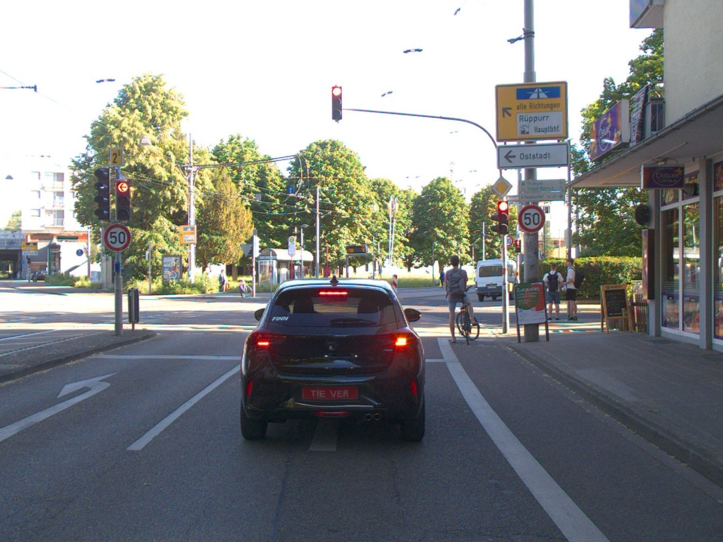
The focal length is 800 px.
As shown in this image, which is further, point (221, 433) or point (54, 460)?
point (221, 433)

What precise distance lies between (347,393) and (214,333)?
1308 centimetres

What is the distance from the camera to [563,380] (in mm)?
11441

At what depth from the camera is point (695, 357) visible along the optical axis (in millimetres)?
12501

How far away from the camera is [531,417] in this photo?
856 centimetres

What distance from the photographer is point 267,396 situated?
6.92 meters

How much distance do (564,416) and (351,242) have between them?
226ft

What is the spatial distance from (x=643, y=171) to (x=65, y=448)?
34.8 ft

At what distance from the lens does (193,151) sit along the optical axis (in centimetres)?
6144

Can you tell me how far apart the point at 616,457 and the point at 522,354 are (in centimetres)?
842

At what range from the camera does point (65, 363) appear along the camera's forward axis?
12.8 m

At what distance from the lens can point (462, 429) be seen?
316 inches

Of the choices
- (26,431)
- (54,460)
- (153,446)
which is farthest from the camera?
(26,431)

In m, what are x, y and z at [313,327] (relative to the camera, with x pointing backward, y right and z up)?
(-6.96, -0.42, -0.47)

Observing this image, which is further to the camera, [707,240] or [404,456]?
[707,240]

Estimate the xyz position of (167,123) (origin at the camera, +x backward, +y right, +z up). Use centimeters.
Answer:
(-5847, -1408, 1021)

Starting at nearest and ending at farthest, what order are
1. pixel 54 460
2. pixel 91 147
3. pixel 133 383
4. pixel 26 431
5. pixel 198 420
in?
pixel 54 460
pixel 26 431
pixel 198 420
pixel 133 383
pixel 91 147

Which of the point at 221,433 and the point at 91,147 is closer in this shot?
the point at 221,433

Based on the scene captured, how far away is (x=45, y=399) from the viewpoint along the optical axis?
952 cm

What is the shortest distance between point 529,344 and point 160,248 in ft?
154

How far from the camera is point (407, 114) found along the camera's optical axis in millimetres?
20768

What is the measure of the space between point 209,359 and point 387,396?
24.7 ft

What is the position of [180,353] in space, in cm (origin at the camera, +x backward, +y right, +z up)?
(-1479, -332, -145)
